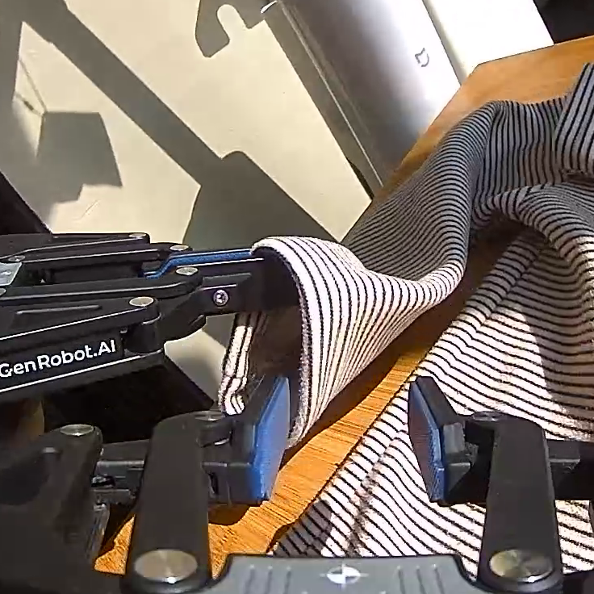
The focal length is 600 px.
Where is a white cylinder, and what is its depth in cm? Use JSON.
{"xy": [361, 21], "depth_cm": 42.9}
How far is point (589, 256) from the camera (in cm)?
20.4
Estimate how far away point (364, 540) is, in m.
0.19
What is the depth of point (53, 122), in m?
0.54
